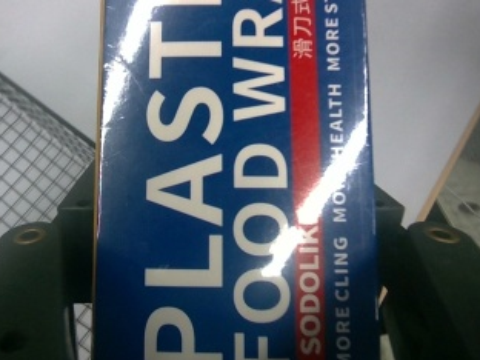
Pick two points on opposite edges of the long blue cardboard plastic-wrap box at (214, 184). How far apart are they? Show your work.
Real span ≈ 6.0 cm
Edges: (99, 184), (373, 184)
Apparent span = 373 − 99 = 274 px
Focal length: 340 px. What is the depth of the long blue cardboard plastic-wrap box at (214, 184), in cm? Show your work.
Distance from the camera = focal length × real span / apparent span = 340 × 6.0 / 274 = 7.4 cm
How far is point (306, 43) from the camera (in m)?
0.08
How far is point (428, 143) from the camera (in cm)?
31.8
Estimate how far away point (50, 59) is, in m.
0.32
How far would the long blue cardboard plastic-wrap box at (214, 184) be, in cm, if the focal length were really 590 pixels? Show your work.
Distance from the camera = focal length × real span / apparent span = 590 × 6.0 / 274 = 12.9 cm
